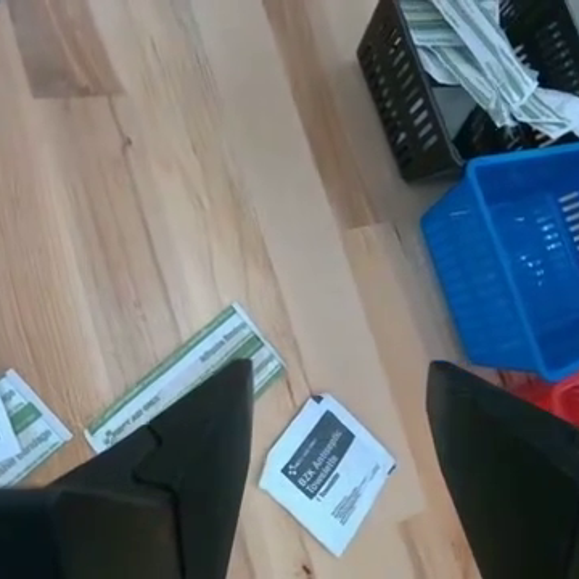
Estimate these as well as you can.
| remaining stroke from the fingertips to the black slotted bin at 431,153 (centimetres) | 18 |
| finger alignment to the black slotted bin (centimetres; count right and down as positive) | (6, -3) |
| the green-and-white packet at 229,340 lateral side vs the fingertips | left |
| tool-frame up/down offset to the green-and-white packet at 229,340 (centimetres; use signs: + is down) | 5 |
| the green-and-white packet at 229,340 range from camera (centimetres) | 24 |
